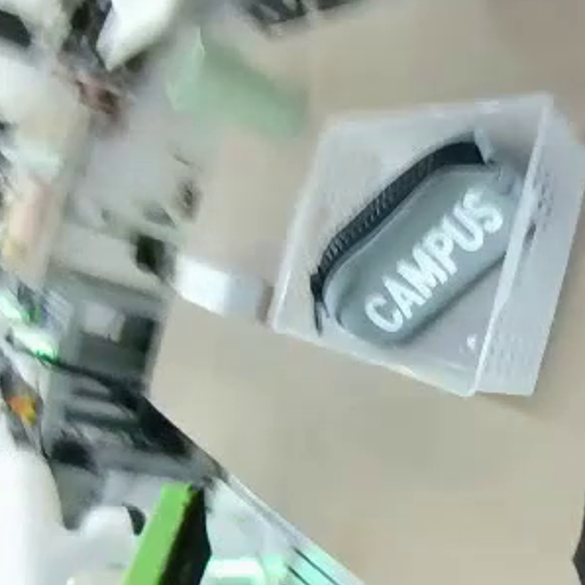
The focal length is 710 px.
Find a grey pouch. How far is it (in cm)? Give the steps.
Position in the image: (425, 240)
Edges: (373, 200), (456, 296)
Span in the image = √((456 − 373)² + (296 − 200)²) = 127 px
Physical span ≈ 10.6 cm
Depth = focal length × physical span / span in the image = 710 × 10.6 / 127 = 59.3 cm
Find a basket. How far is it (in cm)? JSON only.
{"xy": [487, 344], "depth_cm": 48.0}
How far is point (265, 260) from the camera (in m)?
0.882
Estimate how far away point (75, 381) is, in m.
2.005
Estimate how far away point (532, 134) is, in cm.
50.6
